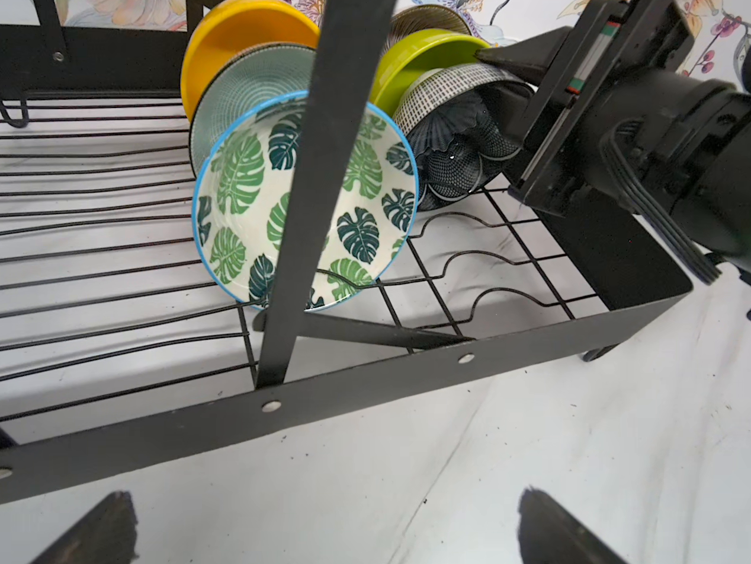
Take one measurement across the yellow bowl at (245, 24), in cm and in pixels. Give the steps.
True span ≈ 8.3 cm
Edges: (181, 74), (296, 8)
Apparent span = √((296 − 181)² + (74 − 8)²) = 133 px
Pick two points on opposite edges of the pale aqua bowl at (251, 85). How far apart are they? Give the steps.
True span ≈ 7.8 cm
Edges: (190, 132), (307, 46)
Apparent span = √((307 − 190)² + (132 − 46)²) = 145 px
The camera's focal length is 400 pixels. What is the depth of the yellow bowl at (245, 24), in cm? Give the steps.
Distance from the camera = focal length × true span / apparent span = 400 × 8.3 / 133 = 25.0 cm
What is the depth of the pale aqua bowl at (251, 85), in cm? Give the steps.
Distance from the camera = focal length × true span / apparent span = 400 × 7.8 / 145 = 21.5 cm
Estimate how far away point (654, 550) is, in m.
0.217
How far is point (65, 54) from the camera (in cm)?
28.8
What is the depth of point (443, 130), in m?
0.326
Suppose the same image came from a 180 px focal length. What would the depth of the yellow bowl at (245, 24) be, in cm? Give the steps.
Distance from the camera = focal length × true span / apparent span = 180 × 8.3 / 133 = 11.2 cm
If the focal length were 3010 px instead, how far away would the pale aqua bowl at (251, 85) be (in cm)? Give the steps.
Distance from the camera = focal length × true span / apparent span = 3010 × 7.8 / 145 = 161.9 cm
